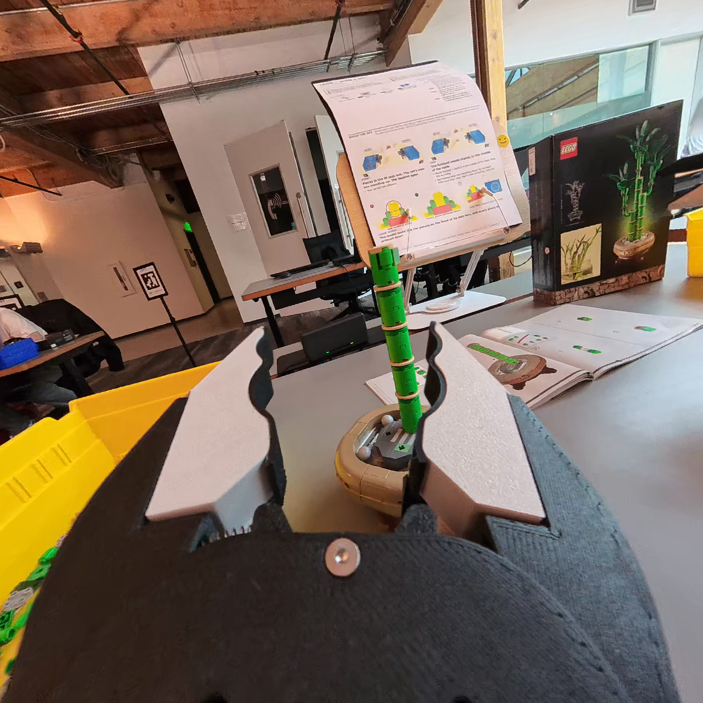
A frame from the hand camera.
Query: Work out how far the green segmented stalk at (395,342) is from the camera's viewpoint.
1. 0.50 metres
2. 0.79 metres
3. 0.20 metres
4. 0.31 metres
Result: 3
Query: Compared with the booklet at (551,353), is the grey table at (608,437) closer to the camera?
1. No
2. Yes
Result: 2
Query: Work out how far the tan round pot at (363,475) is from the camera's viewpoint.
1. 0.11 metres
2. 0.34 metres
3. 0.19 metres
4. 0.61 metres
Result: 3
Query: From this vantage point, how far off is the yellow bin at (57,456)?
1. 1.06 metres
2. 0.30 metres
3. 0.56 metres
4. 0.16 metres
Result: 2
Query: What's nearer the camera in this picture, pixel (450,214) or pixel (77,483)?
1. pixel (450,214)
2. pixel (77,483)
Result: 2
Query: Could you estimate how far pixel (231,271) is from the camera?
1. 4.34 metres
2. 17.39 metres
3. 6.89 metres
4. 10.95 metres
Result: 1
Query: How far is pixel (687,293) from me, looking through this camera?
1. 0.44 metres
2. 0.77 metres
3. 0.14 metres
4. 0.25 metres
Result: 1
